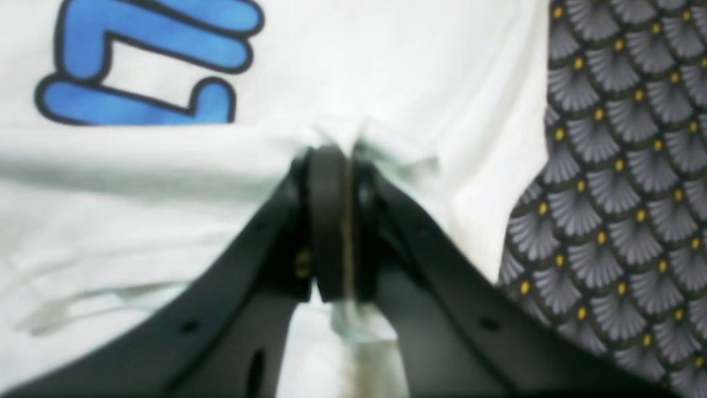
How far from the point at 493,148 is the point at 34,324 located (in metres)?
0.199

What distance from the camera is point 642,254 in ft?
0.654

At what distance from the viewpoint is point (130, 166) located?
0.130 m

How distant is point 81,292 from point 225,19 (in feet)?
0.403

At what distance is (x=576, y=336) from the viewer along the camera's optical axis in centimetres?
19.0

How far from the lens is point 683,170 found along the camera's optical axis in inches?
8.12

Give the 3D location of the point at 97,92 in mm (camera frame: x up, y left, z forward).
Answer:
(43, 104, 147)

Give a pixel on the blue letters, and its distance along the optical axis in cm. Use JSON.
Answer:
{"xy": [154, 30], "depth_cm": 15.2}

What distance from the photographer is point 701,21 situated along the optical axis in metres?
0.213

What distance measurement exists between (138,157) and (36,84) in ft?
0.193

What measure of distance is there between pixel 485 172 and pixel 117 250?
0.519 feet

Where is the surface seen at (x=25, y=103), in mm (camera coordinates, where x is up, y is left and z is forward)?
(38, 129, 141)

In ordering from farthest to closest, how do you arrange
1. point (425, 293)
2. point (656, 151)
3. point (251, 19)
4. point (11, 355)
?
point (656, 151)
point (251, 19)
point (11, 355)
point (425, 293)

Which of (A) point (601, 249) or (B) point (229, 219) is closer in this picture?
(B) point (229, 219)

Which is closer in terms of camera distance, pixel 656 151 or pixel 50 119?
pixel 50 119

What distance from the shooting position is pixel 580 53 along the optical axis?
19.6 centimetres

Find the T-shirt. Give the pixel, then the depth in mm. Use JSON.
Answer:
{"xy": [115, 178], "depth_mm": 131}

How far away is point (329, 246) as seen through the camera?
9.7 centimetres

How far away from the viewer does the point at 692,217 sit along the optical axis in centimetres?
20.7
